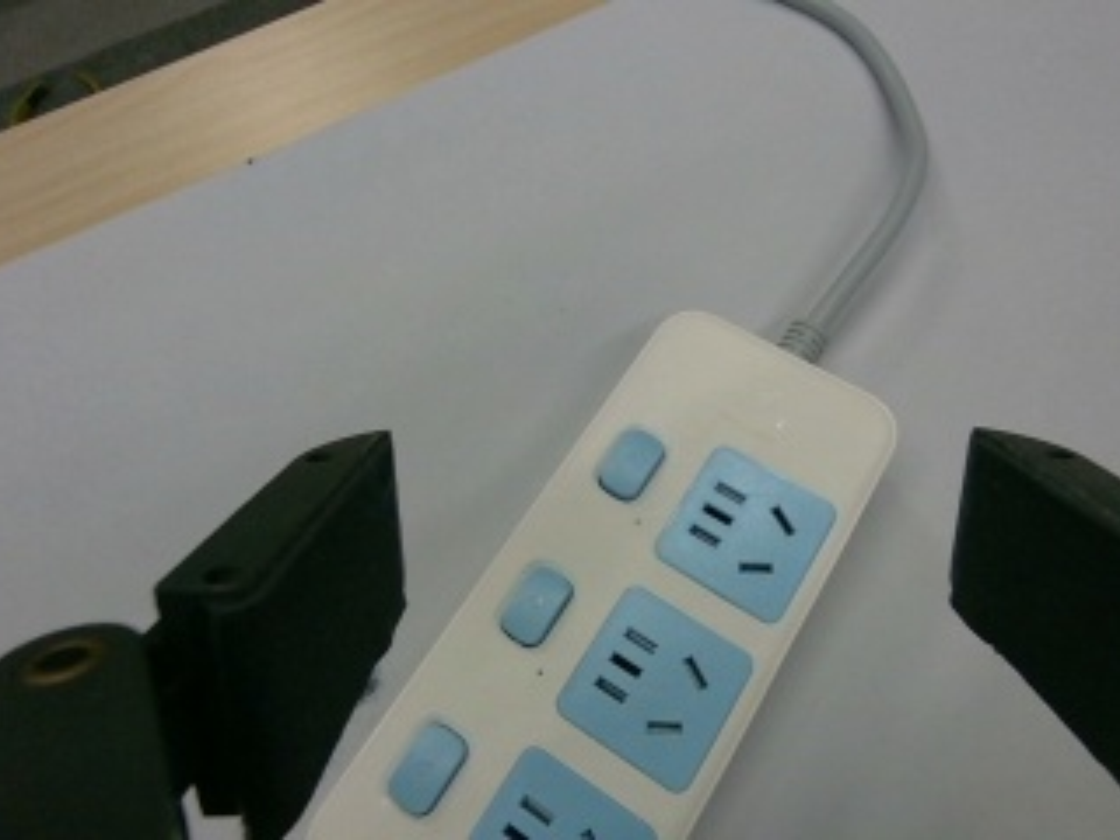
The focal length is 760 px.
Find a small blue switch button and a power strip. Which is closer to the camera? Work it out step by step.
Small blue switch button: at (638, 449), depth ~ 19.3 cm
Power strip: at (561, 733), depth ~ 16.8 cm
Compare the depths: 16.8 < 19.3
Closer: power strip
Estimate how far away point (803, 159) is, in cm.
27.2
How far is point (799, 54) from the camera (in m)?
0.293
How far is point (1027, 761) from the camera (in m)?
0.190
